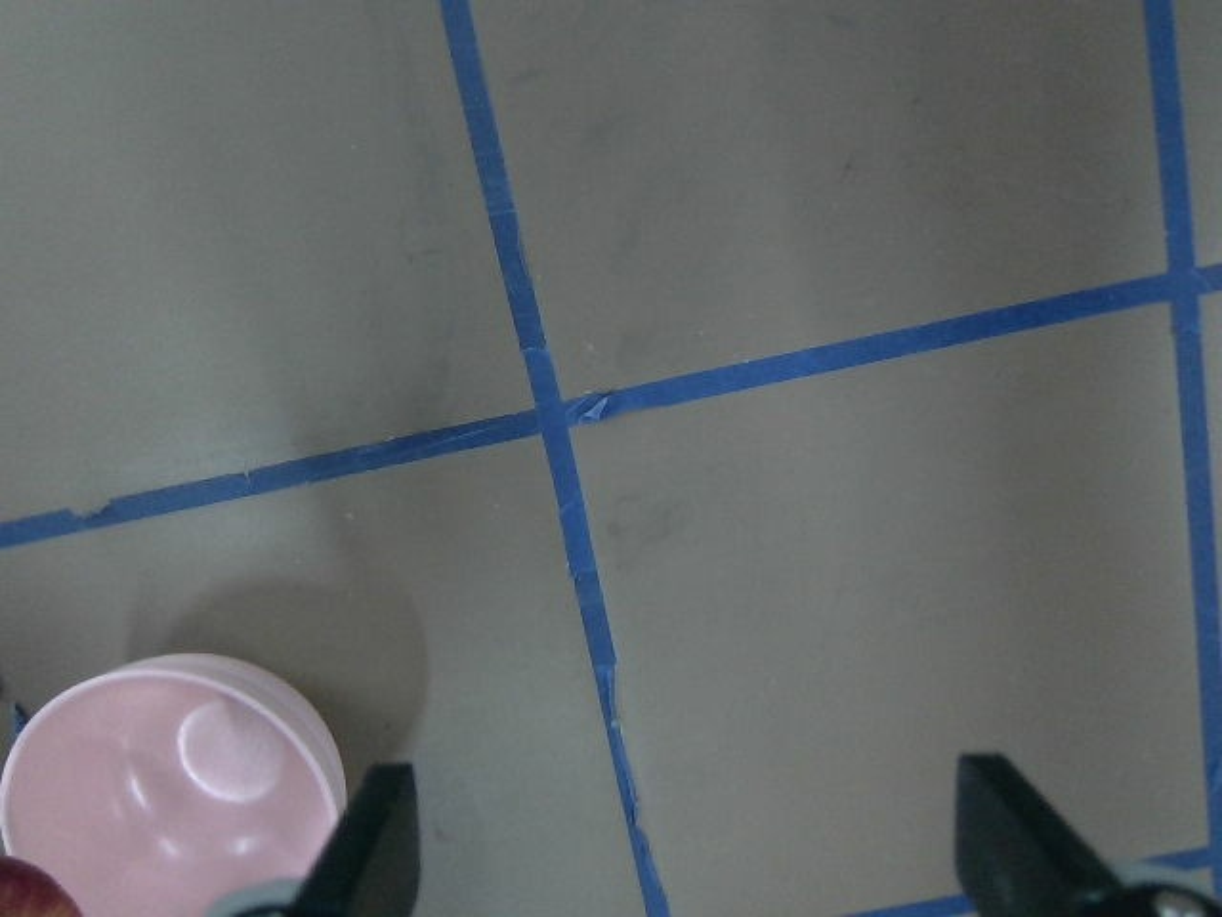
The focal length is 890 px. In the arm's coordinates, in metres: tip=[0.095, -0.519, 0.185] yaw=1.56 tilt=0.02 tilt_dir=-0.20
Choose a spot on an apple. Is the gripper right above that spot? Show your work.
Apple: at (41, 889)
Where the gripper would land: (651, 549)
Gap right in the image ≈ -0.166 m
Gap up in the image ≈ -0.061 m
Image right, in the arm's axes = (cos(yaw), sin(yaw)) = (cos(1.56), sin(1.56)) = (0.011, 1.000)
Image up, in the arm's axes = (-sin(yaw), cos(yaw)) = (-1.000, 0.011)
Move = gap right × image right + gap up × image up = -0.166 × (0.011, 1.000) + (-0.061) × (-1.000, 0.011) = (0.059, -0.167) m
Target = tip + move = (0.095, -0.519) + (0.059, -0.167) = (0.154, -0.686) m
Length of the move = √(0.059² + (-0.167)²) = 0.177 m
Lined up (within 0.02 m)? 0.177 ≥ 0.02, so no
